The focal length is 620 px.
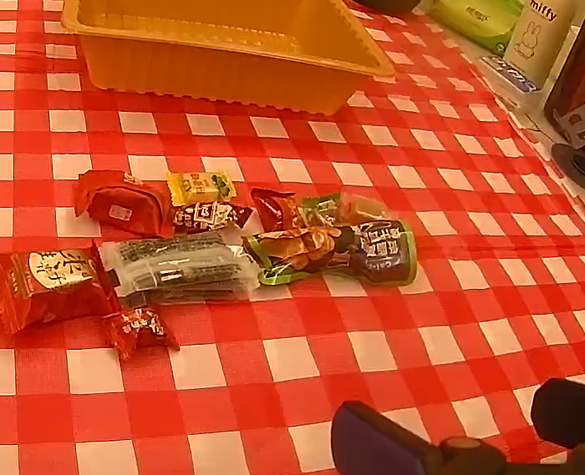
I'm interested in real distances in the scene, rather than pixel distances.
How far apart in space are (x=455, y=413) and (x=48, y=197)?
292 millimetres

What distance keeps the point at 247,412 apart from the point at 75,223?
6.37 inches

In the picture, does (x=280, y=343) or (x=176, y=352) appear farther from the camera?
(x=280, y=343)

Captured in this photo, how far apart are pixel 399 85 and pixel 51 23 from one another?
36.2 cm

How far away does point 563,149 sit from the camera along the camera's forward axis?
68.2 cm

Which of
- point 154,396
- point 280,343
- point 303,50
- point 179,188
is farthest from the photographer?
point 303,50

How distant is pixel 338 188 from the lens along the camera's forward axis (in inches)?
18.94

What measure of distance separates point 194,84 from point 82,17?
11.4 cm

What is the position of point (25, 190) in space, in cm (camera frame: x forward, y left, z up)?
(37.8, 17.2, 3.2)

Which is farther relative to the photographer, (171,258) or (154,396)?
(171,258)

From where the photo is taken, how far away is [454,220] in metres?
0.501

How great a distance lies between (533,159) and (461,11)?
0.322 meters

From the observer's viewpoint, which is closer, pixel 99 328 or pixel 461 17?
pixel 99 328

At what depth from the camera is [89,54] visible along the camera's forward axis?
1.464 feet

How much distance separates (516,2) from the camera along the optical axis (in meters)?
0.815

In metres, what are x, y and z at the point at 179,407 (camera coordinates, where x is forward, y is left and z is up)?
(0.305, 0.055, -0.087)

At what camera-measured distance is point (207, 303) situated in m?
0.359

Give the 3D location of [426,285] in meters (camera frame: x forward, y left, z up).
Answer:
(0.431, -0.095, -0.032)

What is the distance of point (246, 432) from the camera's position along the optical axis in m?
0.307

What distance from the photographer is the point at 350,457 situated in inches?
5.25

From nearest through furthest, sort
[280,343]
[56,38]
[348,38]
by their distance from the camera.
[280,343], [56,38], [348,38]

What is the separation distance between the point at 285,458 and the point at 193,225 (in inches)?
6.20

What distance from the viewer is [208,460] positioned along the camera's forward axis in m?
0.289
